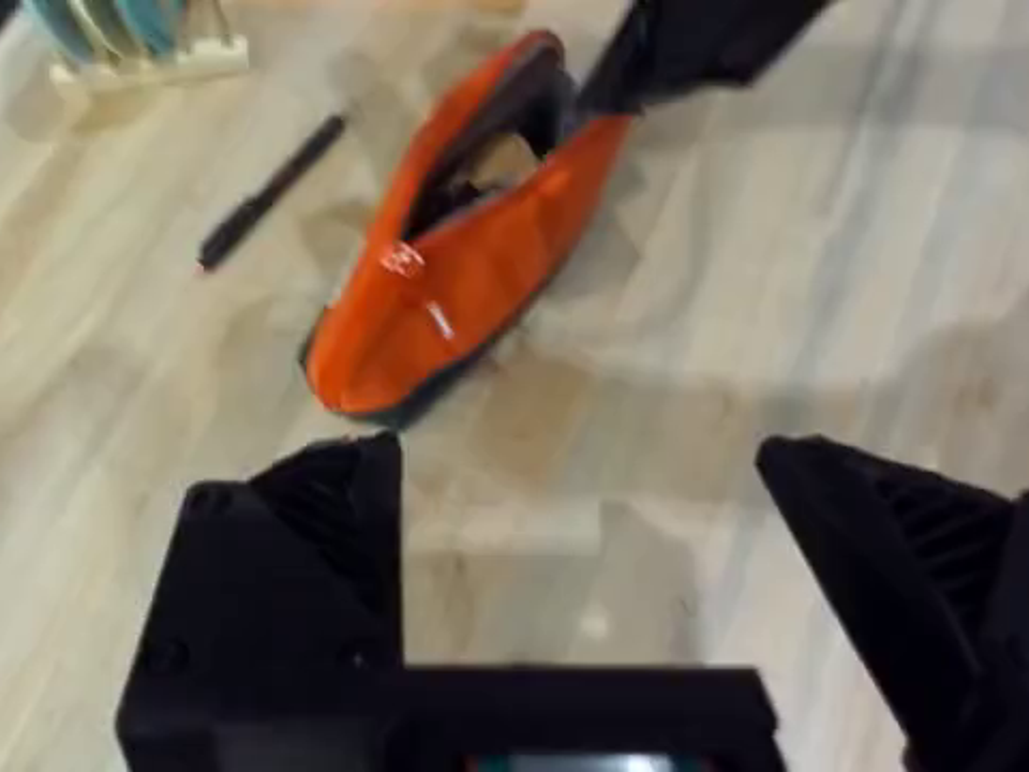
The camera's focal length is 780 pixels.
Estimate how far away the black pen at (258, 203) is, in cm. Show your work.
Real span ≈ 12.9 cm
Edge pixels: (199, 263), (344, 118)
Apparent span = √((344 − 199)² + (263 − 118)²) = 205 px
Distance = focal length × real span / apparent span = 780 × 12.9 / 205 = 49.1 cm
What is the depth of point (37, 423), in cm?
44.2
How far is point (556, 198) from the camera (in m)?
0.380
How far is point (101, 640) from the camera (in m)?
0.405
